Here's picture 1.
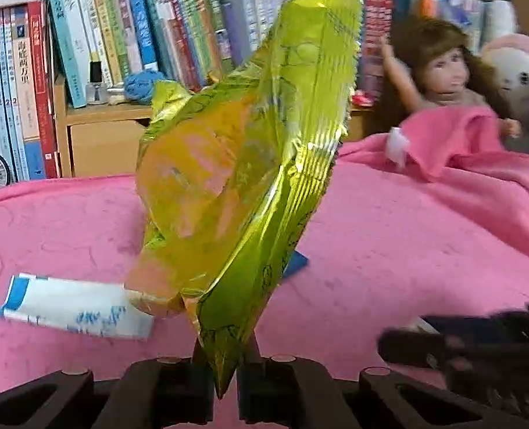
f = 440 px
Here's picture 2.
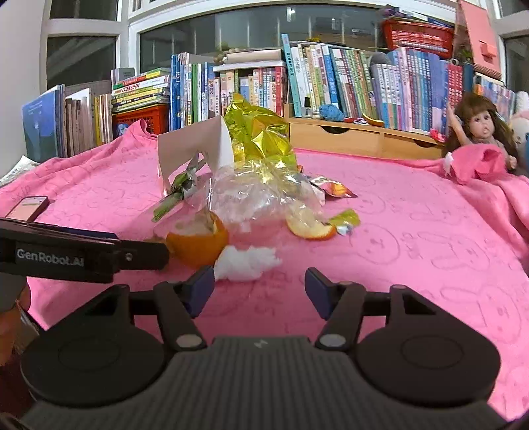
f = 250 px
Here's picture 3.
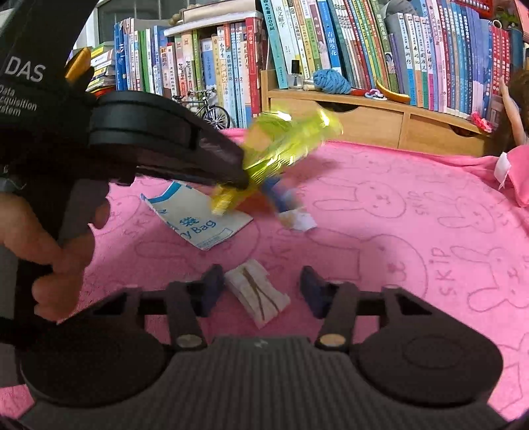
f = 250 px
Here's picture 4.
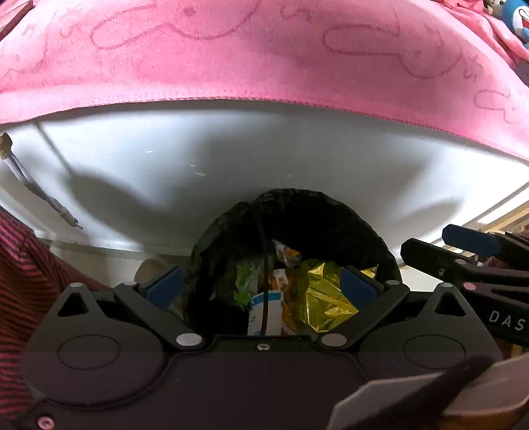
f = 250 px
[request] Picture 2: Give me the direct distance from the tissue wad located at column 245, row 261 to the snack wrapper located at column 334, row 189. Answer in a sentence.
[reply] The estimated distance from the snack wrapper located at column 334, row 189 to the tissue wad located at column 245, row 261 is 18.3 cm.
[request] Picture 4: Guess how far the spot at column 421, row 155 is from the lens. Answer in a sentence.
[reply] Measured from the camera, the spot at column 421, row 155 is 26.8 cm away.
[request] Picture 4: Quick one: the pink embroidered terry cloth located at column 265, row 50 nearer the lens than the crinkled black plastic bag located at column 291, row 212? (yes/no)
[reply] yes
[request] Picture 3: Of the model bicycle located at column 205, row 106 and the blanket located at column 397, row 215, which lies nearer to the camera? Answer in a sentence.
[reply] Comparing how far the model bicycle located at column 205, row 106 and the blanket located at column 397, row 215 are from the camera, the nearer is the blanket.
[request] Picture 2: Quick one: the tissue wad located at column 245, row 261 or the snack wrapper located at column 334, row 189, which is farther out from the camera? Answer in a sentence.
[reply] In terms of distance to the camera, between the snack wrapper located at column 334, row 189 and the tissue wad located at column 245, row 261 the larger belongs to the snack wrapper.
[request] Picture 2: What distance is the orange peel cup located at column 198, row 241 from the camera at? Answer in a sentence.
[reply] In camera coordinates, the orange peel cup located at column 198, row 241 has a depth of 20.6 cm.
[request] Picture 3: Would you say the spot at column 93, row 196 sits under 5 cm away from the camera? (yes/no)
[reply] no
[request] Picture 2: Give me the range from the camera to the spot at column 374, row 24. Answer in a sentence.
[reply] Judging by eye, the spot at column 374, row 24 is 60.2 cm from the camera.
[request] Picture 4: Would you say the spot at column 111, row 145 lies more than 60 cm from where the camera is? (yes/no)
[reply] no
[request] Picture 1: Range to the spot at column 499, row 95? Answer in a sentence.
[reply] From where the picture was taken, the spot at column 499, row 95 is about 52.8 cm away.
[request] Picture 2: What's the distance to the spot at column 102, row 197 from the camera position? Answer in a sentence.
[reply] The spot at column 102, row 197 lies at roughly 35.8 cm from the camera.
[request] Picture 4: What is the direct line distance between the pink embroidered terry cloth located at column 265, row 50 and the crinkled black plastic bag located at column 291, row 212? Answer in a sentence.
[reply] A string stretched from the pink embroidered terry cloth located at column 265, row 50 to the crinkled black plastic bag located at column 291, row 212 would measure 24.8 cm.
